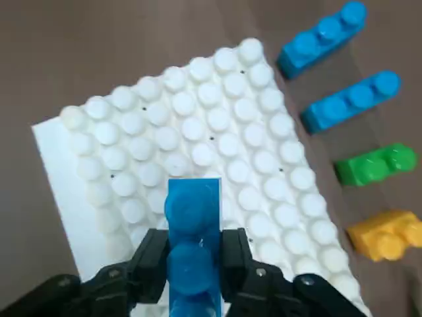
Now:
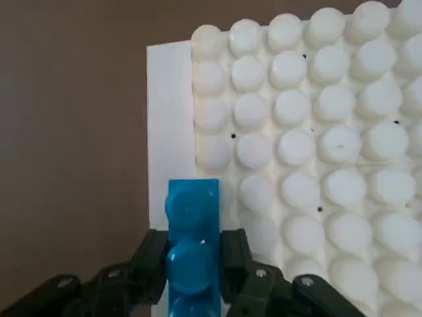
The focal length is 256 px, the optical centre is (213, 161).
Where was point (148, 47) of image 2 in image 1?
[32, 126]
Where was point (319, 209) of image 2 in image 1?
hidden
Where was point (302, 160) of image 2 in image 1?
[156, 181]
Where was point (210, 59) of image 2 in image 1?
[79, 129]
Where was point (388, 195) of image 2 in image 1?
hidden
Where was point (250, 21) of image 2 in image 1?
[97, 97]
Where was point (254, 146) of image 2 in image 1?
[124, 181]
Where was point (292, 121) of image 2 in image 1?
[144, 157]
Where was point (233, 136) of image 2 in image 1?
[112, 177]
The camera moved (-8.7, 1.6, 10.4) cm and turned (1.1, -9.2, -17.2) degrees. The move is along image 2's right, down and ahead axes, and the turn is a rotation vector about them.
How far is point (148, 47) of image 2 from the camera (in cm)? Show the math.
Same point in image 1: (32, 126)
Lens distortion: small
Without the rotation = (32, 126) rotated by (-1.1, 9.2, 17.2) degrees = (103, 92)
Disparity in x = 103 - 148 = -45 px
Pixels from centre = 103 - 213 = -110 px
Depth = (focal length * move right - pixels from centre * move ahead) / disparity = (256 * (-8.7) - (-110) * 10.4) / (-45) = (-2227.2 - (-1144)) / (-45) = -1083.2 / (-45) = 24.1 cm
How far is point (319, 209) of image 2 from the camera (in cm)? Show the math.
Same point in image 1: hidden, so can't triangulate
Depth by eye ~ 19.4 cm
